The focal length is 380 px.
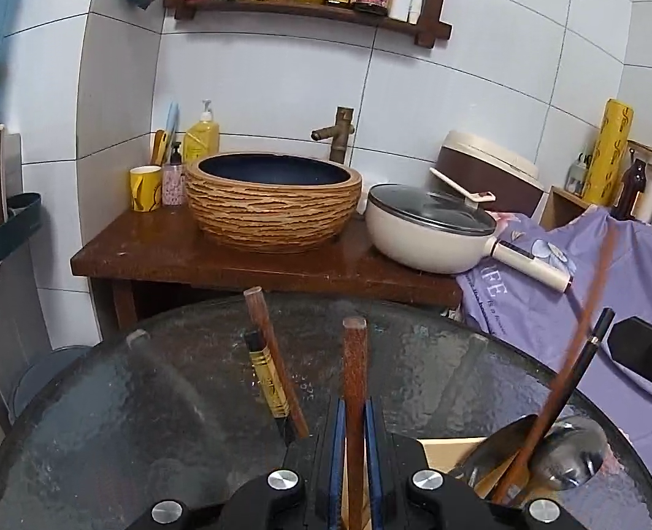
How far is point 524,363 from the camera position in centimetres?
52.3

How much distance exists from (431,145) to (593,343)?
38.94 inches

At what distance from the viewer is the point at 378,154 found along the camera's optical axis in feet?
3.488

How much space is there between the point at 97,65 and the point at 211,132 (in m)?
0.396

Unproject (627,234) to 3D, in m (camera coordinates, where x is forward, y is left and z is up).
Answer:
(0.764, -0.789, 0.109)

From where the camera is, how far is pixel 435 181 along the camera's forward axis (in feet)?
3.372

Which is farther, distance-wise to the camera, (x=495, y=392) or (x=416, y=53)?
(x=416, y=53)

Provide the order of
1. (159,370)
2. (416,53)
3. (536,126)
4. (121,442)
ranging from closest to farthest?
1. (121,442)
2. (159,370)
3. (416,53)
4. (536,126)

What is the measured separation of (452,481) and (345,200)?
2.250ft

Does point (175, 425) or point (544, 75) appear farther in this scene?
point (544, 75)

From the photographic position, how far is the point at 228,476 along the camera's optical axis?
0.301 m

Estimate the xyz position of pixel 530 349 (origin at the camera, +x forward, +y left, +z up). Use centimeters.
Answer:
(67.0, -41.5, -16.4)

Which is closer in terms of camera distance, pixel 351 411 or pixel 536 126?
pixel 351 411

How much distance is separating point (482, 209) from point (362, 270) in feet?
1.258

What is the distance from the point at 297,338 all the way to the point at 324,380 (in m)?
0.090

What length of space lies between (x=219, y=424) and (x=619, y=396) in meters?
0.719

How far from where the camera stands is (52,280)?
71.1 cm

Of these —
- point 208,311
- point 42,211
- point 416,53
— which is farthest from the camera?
point 416,53

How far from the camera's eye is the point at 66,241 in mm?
679

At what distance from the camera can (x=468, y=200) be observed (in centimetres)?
78.1

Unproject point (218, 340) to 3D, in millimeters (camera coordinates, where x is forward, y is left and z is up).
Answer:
(486, 147, -98)

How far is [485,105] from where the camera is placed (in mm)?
1005

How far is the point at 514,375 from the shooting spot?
1.617 feet
